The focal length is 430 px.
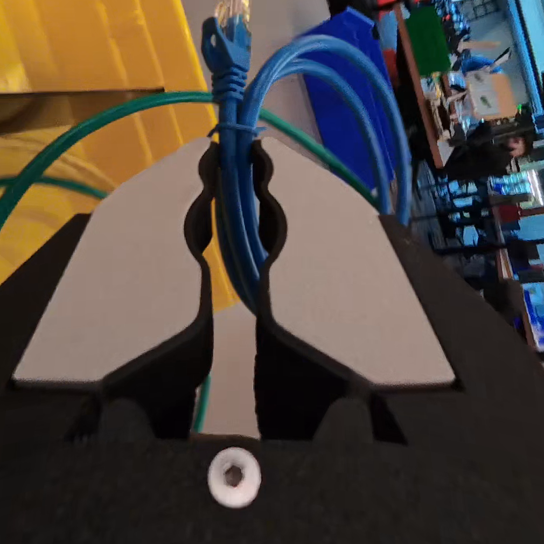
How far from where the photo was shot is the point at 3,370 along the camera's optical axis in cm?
6.6

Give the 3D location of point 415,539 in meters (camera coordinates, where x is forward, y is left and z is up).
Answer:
(0.053, -0.014, -0.026)

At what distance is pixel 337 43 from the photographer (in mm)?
149

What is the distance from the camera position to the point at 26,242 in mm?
240

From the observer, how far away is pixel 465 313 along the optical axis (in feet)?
0.258

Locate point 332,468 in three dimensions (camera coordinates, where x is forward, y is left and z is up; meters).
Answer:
(0.057, -0.006, -0.021)

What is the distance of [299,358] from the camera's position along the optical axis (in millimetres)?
72

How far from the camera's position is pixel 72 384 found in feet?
0.215

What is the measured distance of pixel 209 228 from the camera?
0.345ft

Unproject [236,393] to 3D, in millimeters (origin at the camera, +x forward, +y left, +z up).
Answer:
(418, 35, -100)

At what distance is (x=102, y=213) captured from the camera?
0.092 metres

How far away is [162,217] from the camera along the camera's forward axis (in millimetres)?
92
